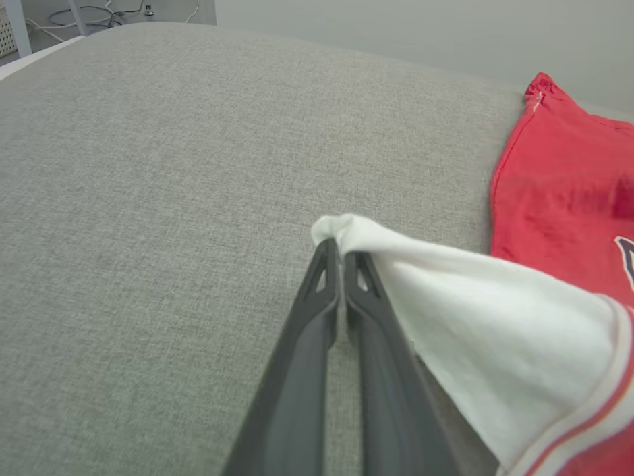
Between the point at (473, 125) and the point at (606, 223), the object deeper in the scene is the point at (473, 125).
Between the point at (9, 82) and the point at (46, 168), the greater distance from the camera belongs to the point at (9, 82).
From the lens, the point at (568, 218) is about 8 in away.
